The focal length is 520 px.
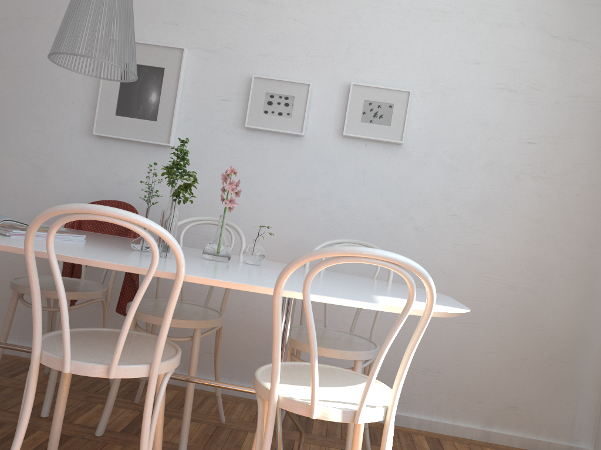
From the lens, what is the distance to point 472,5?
2666 millimetres

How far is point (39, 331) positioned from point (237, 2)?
2.08m

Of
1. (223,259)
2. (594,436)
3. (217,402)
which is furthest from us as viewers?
(594,436)

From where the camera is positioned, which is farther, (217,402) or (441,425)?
(441,425)

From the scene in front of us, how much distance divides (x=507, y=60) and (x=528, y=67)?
0.11m

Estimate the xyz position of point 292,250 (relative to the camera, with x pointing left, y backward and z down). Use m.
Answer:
(0.04, -2.74, 0.09)

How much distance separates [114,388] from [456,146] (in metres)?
1.97

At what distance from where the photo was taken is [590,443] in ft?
8.63

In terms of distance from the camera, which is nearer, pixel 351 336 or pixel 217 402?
pixel 351 336

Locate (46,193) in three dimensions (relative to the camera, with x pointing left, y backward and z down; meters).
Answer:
(1.39, -2.84, -0.22)

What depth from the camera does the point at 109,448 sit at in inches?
77.4

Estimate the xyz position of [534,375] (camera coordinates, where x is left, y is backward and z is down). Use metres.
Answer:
(-1.19, -2.65, 0.72)

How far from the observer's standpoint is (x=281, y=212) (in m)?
2.75

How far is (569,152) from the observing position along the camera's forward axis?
8.63 feet

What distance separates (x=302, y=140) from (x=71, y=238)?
4.41ft

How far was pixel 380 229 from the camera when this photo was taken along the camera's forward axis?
2706 millimetres

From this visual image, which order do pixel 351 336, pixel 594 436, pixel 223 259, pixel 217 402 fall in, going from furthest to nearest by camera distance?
1. pixel 594 436
2. pixel 217 402
3. pixel 351 336
4. pixel 223 259

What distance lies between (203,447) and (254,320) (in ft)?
2.59

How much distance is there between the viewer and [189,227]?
8.06 feet

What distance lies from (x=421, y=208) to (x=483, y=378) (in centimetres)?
93

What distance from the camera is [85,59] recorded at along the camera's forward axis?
2823 millimetres

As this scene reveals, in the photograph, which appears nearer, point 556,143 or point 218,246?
point 218,246

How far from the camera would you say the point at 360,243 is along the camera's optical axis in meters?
2.38
